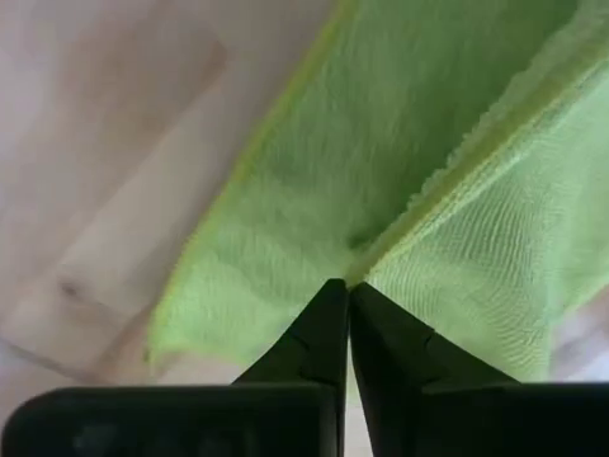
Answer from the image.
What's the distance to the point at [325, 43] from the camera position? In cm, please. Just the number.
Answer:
10.6
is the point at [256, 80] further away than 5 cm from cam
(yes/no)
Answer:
Yes
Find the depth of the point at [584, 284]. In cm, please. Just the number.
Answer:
15.8
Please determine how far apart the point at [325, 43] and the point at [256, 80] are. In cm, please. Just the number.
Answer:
2.1
